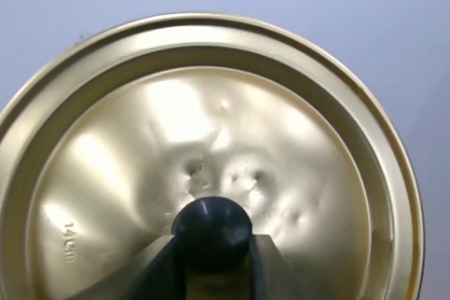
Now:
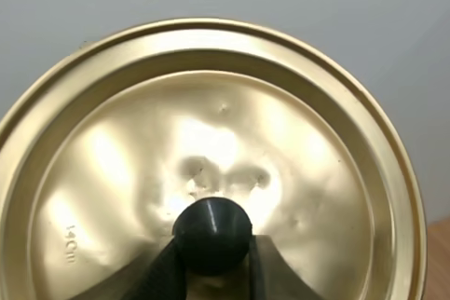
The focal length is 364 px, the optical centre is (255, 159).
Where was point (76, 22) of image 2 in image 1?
hidden
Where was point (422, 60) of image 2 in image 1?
[415, 160]
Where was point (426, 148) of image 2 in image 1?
[445, 236]
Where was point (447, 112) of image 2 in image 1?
out of view
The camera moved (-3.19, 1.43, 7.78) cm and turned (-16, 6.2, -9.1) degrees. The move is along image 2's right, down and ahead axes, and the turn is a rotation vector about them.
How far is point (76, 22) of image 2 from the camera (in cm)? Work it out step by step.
In image 1: hidden, so can't triangulate
Depth ~ 34.3 cm
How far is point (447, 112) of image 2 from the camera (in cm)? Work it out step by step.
In image 1: out of view, so can't triangulate
Depth ~ 56.1 cm
